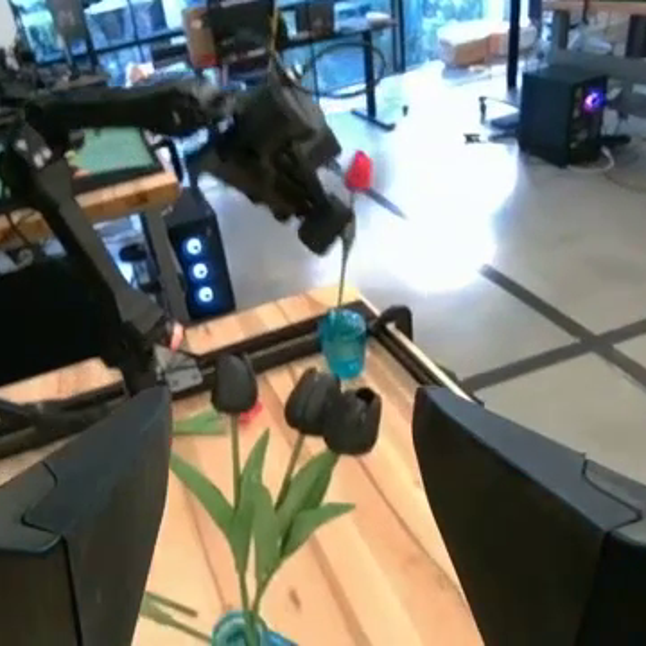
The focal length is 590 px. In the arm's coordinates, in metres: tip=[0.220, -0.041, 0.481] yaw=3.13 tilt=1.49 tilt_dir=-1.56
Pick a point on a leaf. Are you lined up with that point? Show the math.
Leaf: pixel (313, 519)
Spot straight below the gripper: below the image
Gap right in the image: about -0.018 m
Gap up in the image: about 0.216 m
Image right, in the arm's axes = (cos(yaw), sin(yaw)) = (cos(3.13), sin(3.13)) = (-1.000, 0.012)
Image up, in the arm's axes = (-sin(yaw), cos(yaw)) = (-0.012, -1.000)
Move = gap right * image right + gap up * image up = -0.018 * (-1.000, 0.012) + 0.216 * (-0.012, -1.000) = (0.015, -0.216) m
New position = tip + move = (0.220, -0.041) + (0.015, -0.216) = (0.235, -0.257) m
Distance to move = sqrt(0.015^2 + (-0.216)^2) = 0.217 m
Lined up (within 0.02 m)? 0.217 >= 0.02, so no
